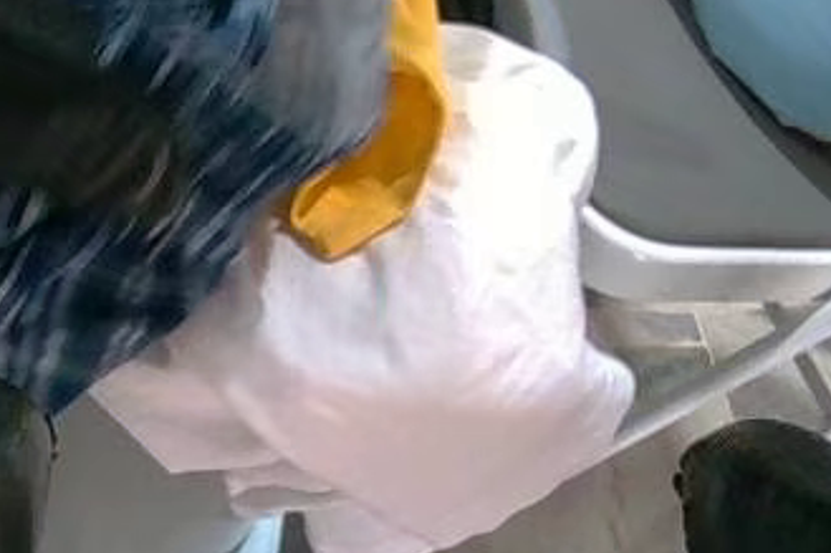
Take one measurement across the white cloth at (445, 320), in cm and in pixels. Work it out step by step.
Physical size: about 15.4 cm
Opposite edges: (258, 514), (592, 169)
Size in pixels = sqrt((592 - 258)^2 + (514 - 169)^2) = 480 px
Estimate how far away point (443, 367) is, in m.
0.272
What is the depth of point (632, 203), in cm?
60.7
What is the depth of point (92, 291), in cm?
23.7
